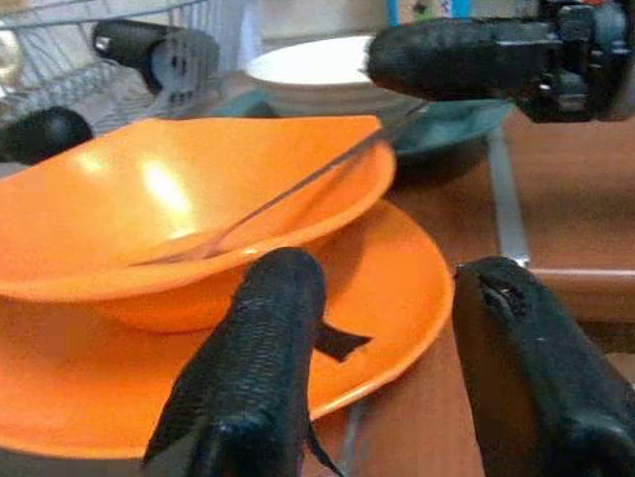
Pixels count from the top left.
The photo places the point at (630, 256) at a depth of 264 millimetres.
Seen from the camera, of the point at (269, 278) and the point at (520, 63) the further one is the point at (520, 63).
The distance from the camera to the point at (521, 167) is 360 millimetres.
Between the point at (155, 224) and the point at (569, 339), the one more in the foreground is the point at (569, 339).
The camera sees the point at (486, 286) at a depth of 83 millimetres.
Between the point at (155, 224) and the point at (521, 167), the distance is 246 millimetres.
